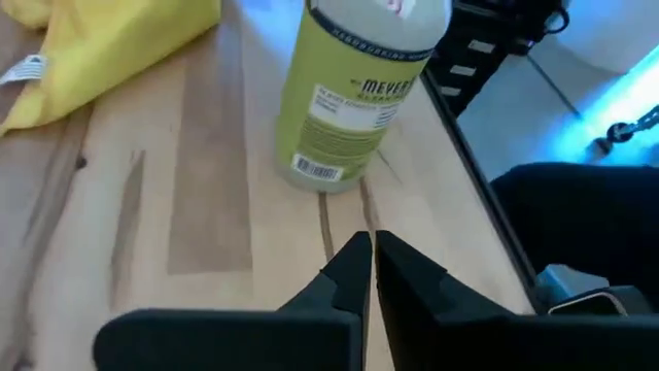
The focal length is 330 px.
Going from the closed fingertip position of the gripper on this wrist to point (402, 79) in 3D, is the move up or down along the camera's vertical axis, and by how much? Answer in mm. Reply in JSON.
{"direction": "up", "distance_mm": 75}

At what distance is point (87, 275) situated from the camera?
17.5 cm

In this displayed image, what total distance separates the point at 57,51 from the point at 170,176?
10.8 cm

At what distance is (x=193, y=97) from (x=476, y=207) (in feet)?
0.88

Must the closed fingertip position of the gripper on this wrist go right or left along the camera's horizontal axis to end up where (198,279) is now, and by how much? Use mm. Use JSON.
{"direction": "left", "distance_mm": 88}

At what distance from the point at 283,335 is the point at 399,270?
45mm

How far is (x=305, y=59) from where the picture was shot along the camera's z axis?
0.570 feet

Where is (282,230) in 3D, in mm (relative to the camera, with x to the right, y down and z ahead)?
(-35, 28, 233)

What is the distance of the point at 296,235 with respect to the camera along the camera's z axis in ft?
0.77

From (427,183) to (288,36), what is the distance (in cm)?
24.5

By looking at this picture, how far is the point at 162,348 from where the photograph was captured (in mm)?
38

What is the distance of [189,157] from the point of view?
242 mm

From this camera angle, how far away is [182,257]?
0.648 ft

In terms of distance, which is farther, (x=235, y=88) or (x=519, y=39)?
(x=519, y=39)

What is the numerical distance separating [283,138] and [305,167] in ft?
0.08

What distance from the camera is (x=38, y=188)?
0.19 metres

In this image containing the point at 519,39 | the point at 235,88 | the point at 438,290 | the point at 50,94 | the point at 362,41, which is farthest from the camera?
the point at 519,39

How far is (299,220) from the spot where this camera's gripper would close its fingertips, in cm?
13.7

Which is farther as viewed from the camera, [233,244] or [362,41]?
[233,244]

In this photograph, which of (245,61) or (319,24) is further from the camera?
(245,61)

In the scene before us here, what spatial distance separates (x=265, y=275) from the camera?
0.21 m

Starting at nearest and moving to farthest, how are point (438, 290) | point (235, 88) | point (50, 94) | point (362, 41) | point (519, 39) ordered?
point (438, 290), point (362, 41), point (50, 94), point (235, 88), point (519, 39)

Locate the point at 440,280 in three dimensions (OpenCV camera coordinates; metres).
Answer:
(0.023, 0.019, 0.070)

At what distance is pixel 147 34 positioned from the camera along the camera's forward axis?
0.25m

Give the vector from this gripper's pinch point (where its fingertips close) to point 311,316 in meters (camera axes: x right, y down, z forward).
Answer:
(-0.012, -0.005, -0.073)

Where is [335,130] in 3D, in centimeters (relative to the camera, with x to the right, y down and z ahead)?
(0.1, -3.5, 19.5)

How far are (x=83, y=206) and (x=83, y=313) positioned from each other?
6.5 centimetres
